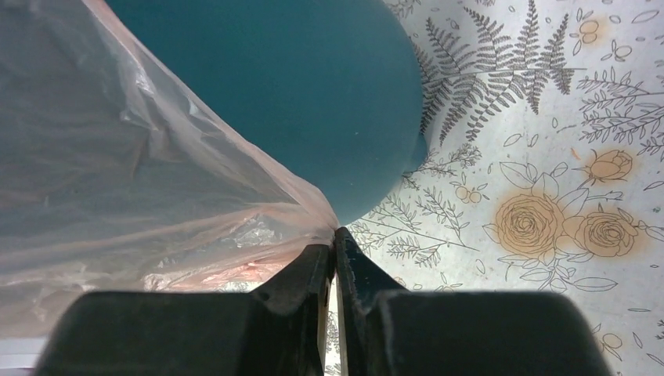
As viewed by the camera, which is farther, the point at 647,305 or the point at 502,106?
the point at 502,106

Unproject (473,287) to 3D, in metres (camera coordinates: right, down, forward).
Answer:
(0.101, 0.070, 0.245)

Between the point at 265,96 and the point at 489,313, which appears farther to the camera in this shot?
the point at 265,96

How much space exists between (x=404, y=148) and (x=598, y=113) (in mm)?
114

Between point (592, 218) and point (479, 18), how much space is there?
0.509 ft

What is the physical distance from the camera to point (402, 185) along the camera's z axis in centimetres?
28.4

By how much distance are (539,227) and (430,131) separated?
0.339 ft

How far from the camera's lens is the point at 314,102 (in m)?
0.164

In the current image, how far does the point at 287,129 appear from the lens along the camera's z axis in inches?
6.34

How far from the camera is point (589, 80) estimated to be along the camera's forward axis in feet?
0.656

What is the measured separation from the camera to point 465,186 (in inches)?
9.79

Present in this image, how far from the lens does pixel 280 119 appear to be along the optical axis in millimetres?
158

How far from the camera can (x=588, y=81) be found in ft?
0.656

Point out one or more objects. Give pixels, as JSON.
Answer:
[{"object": "bin", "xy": [297, 86]}]

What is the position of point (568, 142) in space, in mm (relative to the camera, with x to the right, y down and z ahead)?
(144, -30, 207)

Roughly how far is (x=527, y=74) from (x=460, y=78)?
4.5 cm

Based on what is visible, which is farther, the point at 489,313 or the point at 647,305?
the point at 647,305

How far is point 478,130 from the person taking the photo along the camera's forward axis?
0.243 metres
